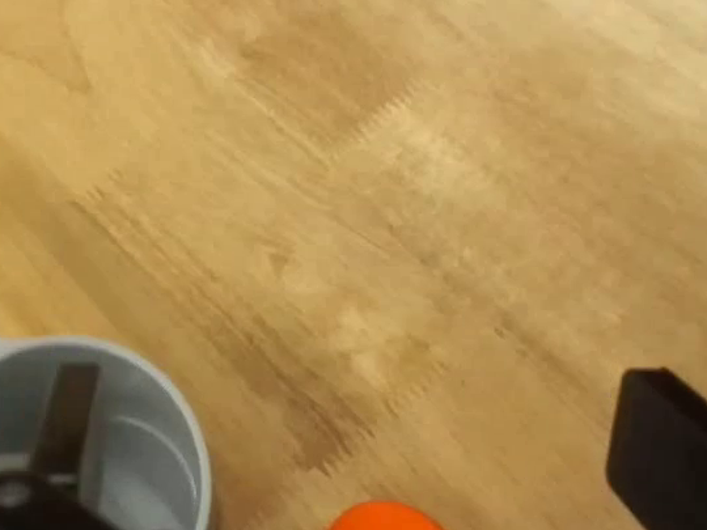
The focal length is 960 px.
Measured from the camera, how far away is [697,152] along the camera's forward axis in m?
0.345

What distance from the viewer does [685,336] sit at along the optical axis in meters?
0.323

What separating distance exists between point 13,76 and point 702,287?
0.255m

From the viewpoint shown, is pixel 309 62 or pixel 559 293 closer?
pixel 559 293

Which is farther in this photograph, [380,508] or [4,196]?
[4,196]

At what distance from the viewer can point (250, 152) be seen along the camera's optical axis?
1.141 ft

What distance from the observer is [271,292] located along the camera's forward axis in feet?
1.079

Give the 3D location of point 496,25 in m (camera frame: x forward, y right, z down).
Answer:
(0.364, 0.050, -0.086)

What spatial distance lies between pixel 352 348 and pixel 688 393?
17.4 cm

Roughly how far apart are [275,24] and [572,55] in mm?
106

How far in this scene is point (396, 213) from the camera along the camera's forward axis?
33.8 centimetres

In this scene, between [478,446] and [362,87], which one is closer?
[478,446]

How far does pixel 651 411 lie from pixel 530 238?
180mm

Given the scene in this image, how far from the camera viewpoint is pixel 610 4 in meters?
0.366

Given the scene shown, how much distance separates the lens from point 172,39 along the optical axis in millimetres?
365

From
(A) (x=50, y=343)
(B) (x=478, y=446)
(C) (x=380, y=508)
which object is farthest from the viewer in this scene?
(B) (x=478, y=446)

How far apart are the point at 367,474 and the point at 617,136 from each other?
14.3 cm

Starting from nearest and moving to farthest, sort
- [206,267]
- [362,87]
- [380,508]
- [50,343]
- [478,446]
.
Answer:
[50,343]
[380,508]
[478,446]
[206,267]
[362,87]

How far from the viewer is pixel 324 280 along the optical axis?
330 millimetres

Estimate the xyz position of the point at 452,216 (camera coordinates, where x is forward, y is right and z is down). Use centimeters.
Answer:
(33.8, 3.2, -1.6)

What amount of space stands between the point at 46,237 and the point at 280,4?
12.6cm

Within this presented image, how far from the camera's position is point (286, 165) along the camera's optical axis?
345mm

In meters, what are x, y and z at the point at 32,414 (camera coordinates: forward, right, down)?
(0.289, -0.100, 0.047)
